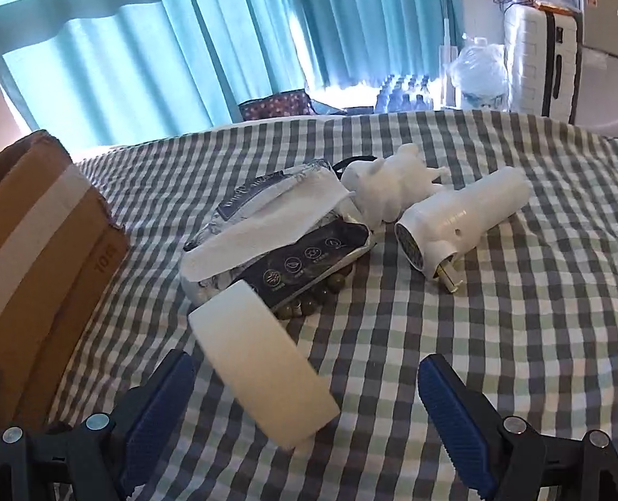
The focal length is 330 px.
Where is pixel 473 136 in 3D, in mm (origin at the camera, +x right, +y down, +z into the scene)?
(148, -104, 259)

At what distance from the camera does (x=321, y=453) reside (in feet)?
0.48

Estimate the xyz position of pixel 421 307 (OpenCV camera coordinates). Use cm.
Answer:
(6.5, 3.3, 18.4)

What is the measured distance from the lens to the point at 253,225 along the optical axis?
193 millimetres

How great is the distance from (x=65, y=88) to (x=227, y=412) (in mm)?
889

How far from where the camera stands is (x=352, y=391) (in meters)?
0.16

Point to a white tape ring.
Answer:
[261, 359]

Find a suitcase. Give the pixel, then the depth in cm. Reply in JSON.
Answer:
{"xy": [544, 61], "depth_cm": 94.5}

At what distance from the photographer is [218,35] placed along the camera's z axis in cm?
110.0

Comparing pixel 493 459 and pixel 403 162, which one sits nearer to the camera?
pixel 493 459

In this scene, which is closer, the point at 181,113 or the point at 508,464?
the point at 508,464

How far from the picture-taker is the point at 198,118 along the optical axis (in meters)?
1.04

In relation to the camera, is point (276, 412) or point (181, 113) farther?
point (181, 113)

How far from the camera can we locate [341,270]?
0.21 metres

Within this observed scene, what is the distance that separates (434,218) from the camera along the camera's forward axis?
18.1cm

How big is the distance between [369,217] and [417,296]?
6.3 centimetres

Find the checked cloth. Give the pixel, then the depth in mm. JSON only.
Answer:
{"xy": [549, 335], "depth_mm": 148}

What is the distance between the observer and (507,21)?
1.05 metres

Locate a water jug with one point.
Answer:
(477, 71)

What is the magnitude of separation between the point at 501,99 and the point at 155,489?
1656 millimetres

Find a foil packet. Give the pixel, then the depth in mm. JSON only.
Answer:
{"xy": [275, 238], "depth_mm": 186}

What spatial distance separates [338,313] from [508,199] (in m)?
0.14

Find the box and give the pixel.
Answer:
(0, 270)
